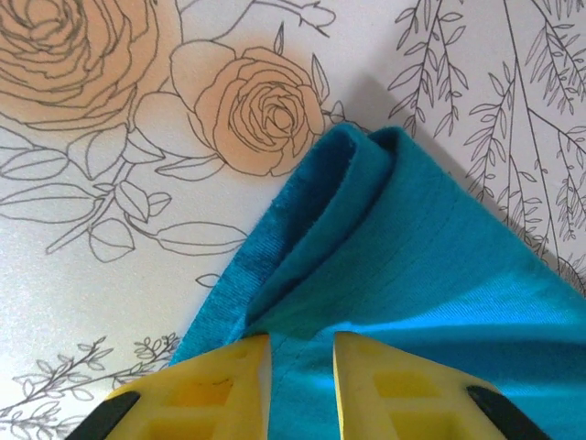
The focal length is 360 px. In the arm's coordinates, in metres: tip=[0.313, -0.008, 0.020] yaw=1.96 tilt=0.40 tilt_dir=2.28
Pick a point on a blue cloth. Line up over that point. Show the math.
Blue cloth: pixel (371, 245)
Going straight down, the gripper lands at: (298, 344)
Offset right in the picture ≈ 0.017 m
Offset up in the picture ≈ 0.028 m
Picture right, in the arm's axes = (cos(yaw), sin(yaw)) = (cos(1.96), sin(1.96)) = (-0.379, 0.925)
Picture up, in the arm's axes = (-sin(yaw), cos(yaw)) = (-0.925, -0.379)
Move = offset right × picture right + offset up × picture up = 0.017 × (-0.379, 0.925) + 0.028 × (-0.925, -0.379) = (-0.032, 0.005) m
Goal = tip + move = (0.313, -0.008) + (-0.032, 0.005) = (0.281, -0.003) m
Distance to move = √((-0.032)² + 0.005²) = 0.032 m
Lined up to begin with (within 0.02 m)? 0.032 ≥ 0.02, so no
